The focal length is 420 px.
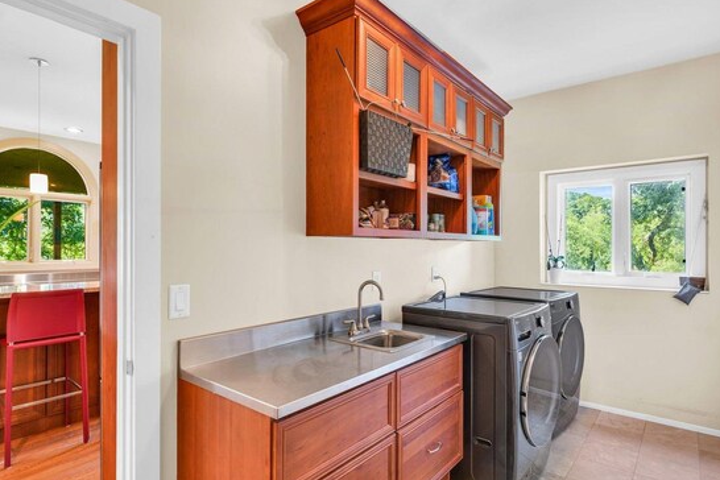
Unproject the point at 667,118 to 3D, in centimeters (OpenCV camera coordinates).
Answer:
(215, -85, 288)

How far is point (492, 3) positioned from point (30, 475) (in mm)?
3545

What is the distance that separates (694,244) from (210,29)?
3249 millimetres

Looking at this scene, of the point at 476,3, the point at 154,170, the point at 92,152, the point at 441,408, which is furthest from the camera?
the point at 92,152

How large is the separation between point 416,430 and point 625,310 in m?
2.22

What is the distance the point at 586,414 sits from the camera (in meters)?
3.08

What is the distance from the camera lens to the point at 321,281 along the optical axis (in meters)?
2.02

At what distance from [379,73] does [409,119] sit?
272mm

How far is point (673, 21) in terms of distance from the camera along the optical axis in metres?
2.37

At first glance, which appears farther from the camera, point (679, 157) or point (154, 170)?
point (679, 157)

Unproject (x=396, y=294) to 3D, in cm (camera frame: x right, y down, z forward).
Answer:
(22, 33, 249)

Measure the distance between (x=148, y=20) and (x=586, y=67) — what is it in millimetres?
2820

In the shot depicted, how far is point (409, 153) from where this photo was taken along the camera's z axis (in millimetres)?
1993

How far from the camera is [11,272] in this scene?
16.3ft

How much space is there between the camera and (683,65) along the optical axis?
2.82 meters

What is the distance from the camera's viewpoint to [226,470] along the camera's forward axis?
4.23 ft

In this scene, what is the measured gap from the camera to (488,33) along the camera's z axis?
2.52 m

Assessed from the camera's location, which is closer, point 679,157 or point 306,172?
point 306,172

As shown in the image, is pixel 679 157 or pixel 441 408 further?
pixel 679 157

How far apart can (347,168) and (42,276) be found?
5008mm

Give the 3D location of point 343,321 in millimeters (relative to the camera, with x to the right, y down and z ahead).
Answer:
(-82, 410, 2099)

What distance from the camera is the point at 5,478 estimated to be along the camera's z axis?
89.0 inches

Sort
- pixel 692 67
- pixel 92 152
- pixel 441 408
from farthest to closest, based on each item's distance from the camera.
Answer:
1. pixel 92 152
2. pixel 692 67
3. pixel 441 408
